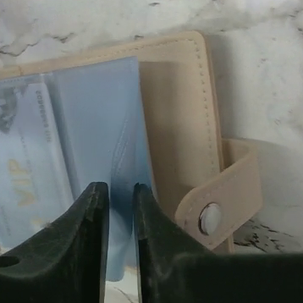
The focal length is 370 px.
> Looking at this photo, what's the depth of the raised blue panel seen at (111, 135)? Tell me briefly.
Estimated at 15.0 cm.
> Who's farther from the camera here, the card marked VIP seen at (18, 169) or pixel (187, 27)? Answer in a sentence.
The card marked VIP seen at (18, 169) is further away.
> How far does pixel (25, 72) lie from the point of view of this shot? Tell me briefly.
Looks like 17.7 cm.
